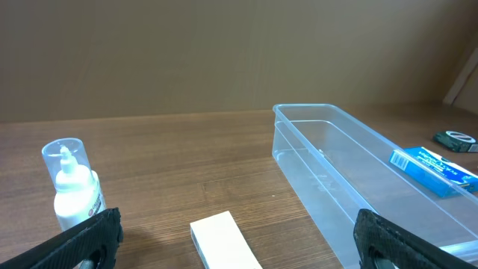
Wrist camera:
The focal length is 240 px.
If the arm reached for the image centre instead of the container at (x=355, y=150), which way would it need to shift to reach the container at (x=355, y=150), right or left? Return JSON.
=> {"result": "right"}
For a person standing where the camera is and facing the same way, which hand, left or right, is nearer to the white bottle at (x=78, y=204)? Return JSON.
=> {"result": "left"}
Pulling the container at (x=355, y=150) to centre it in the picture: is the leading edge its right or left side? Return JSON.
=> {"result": "left"}
